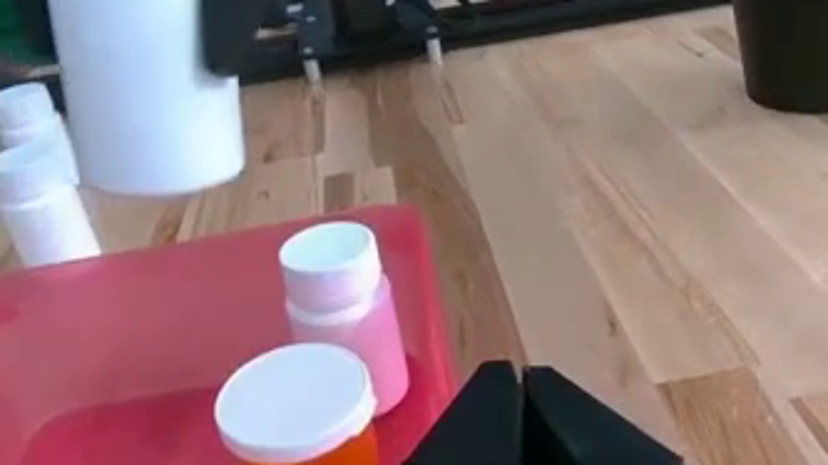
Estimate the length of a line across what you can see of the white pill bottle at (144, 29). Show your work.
True span ≈ 3.2 cm
Edge pixels: (54, 43), (197, 21)
Apparent span = √((197 - 54)² + (43 - 21)²) = 145 px
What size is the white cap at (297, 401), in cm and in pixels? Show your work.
True span ≈ 4.5 cm
Edge pixels: (223, 439), (365, 368)
Apparent span = √((365 - 223)² + (439 - 368)²) = 159 px
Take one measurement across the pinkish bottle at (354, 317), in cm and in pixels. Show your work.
True span ≈ 4.0 cm
Edge pixels: (293, 335), (394, 307)
Apparent span = √((394 - 293)² + (335 - 307)²) = 105 px
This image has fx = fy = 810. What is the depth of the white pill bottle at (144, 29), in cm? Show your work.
Depth = focal length · true span / apparent span = 810 · 3.2 / 145 = 17.9 cm
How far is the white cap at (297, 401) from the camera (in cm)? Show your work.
Depth = focal length · true span / apparent span = 810 · 4.5 / 159 = 22.9 cm
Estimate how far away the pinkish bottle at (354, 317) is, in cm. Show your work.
Depth = focal length · true span / apparent span = 810 · 4.0 / 105 = 30.9 cm
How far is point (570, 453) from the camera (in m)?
0.076
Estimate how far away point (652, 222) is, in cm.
42.7
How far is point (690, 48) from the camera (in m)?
0.656
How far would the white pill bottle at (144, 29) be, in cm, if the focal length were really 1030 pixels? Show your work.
Depth = focal length · true span / apparent span = 1030 · 3.2 / 145 = 22.7 cm
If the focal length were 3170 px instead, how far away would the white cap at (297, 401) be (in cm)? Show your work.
Depth = focal length · true span / apparent span = 3170 · 4.5 / 159 = 89.7 cm
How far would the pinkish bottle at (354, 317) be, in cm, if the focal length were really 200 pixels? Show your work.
Depth = focal length · true span / apparent span = 200 · 4.0 / 105 = 7.6 cm
